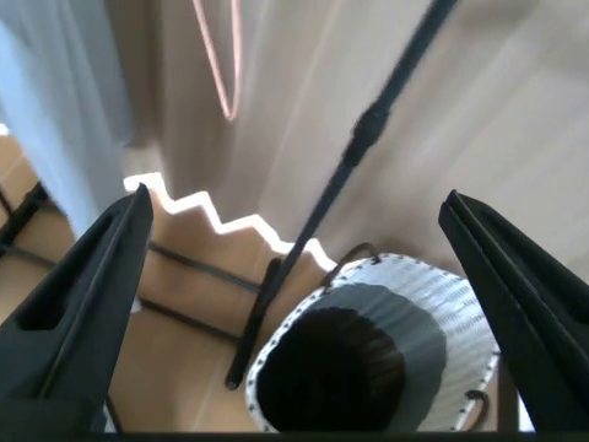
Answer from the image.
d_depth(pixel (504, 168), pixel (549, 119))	114 millimeters.
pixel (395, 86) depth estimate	461 millimeters.
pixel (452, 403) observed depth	744 millimeters.
